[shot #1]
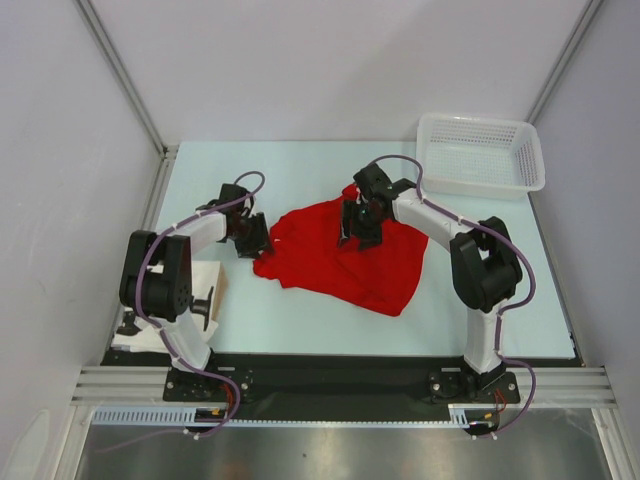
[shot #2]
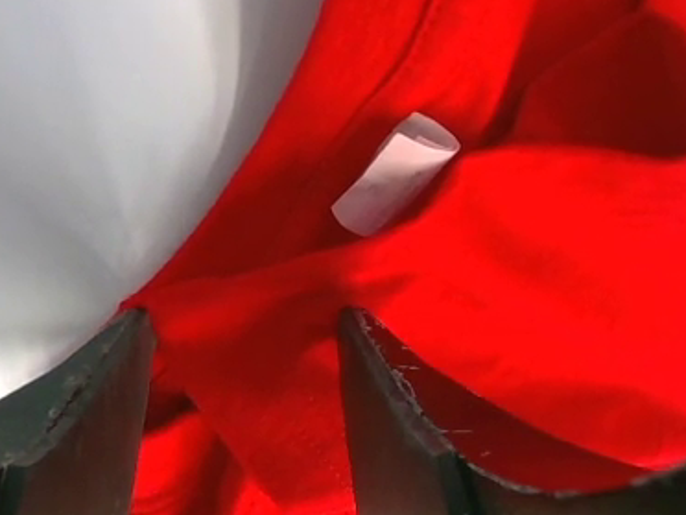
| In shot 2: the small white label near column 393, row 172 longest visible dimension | 2.7 cm. |
